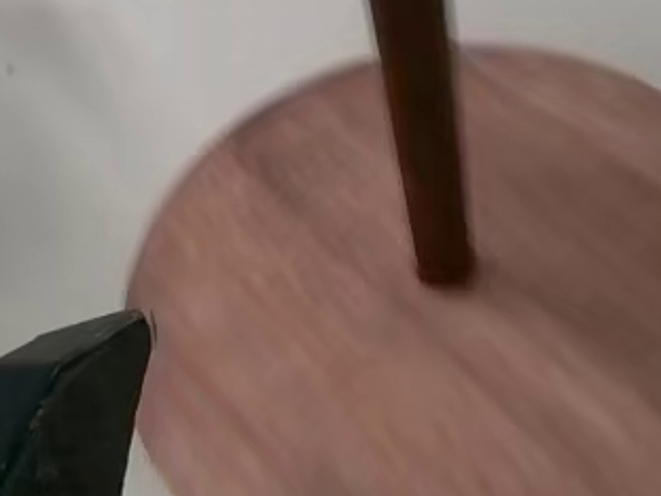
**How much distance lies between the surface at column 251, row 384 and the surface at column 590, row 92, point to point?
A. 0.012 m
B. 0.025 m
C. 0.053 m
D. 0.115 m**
D. 0.115 m

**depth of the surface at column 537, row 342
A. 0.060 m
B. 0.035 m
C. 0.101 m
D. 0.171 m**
D. 0.171 m

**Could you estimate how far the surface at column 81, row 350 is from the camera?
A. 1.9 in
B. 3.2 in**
B. 3.2 in

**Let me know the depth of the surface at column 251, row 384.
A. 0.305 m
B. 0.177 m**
B. 0.177 m

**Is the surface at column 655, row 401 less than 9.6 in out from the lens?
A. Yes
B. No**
A. Yes

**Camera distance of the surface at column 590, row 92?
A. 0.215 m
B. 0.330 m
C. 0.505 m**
A. 0.215 m

